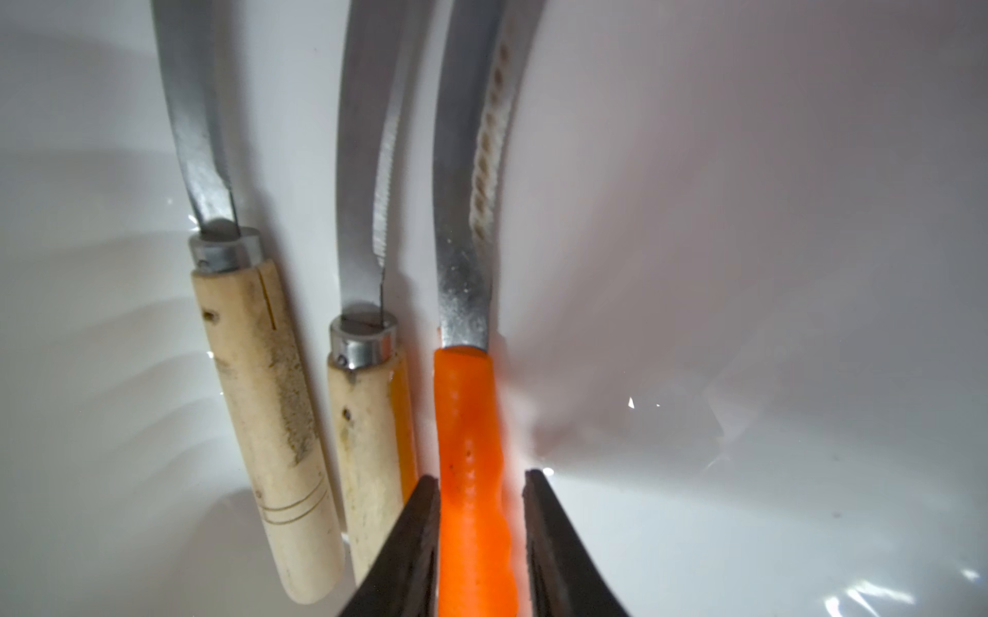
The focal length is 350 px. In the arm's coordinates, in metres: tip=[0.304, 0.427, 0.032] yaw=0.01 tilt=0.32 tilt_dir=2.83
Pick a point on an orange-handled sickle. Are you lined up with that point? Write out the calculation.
Orange-handled sickle: pixel (466, 417)
Where the gripper would land: (484, 496)
Gap right in the image ≈ -0.005 m
Gap up in the image ≈ 0.023 m
Image right, in the arm's axes = (cos(yaw), sin(yaw)) = (cos(0.01), sin(0.01)) = (1.000, 0.010)
Image up, in the arm's axes = (-sin(yaw), cos(yaw)) = (-0.010, 1.000)
Move = gap right × image right + gap up × image up = -0.005 × (1.000, 0.010) + 0.023 × (-0.010, 1.000) = (-0.005, 0.023) m
Target = tip + move = (0.304, 0.427) + (-0.005, 0.023) = (0.299, 0.450) m
Distance to move = √((-0.005)² + 0.023²) = 0.024 m
Lined up (within 0.02 m)? 0.024 ≥ 0.02, so no
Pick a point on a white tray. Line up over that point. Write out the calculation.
White tray: pixel (750, 268)
Where the gripper would land: (484, 496)
Gap right in the image ≈ 0.052 m
Gap up in the image ≈ 0.062 m
Image right, in the arm's axes = (cos(yaw), sin(yaw)) = (cos(0.01), sin(0.01)) = (1.000, 0.010)
Image up, in the arm's axes = (-sin(yaw), cos(yaw)) = (-0.010, 1.000)
Move = gap right × image right + gap up × image up = 0.052 × (1.000, 0.010) + 0.062 × (-0.010, 1.000) = (0.051, 0.063) m
Target = tip + move = (0.304, 0.427) + (0.051, 0.063) = (0.355, 0.490) m
Distance to move = √(0.051² + 0.063²) = 0.081 m
Lined up to begin with (within 0.02 m)? 0.081 ≥ 0.02, so no
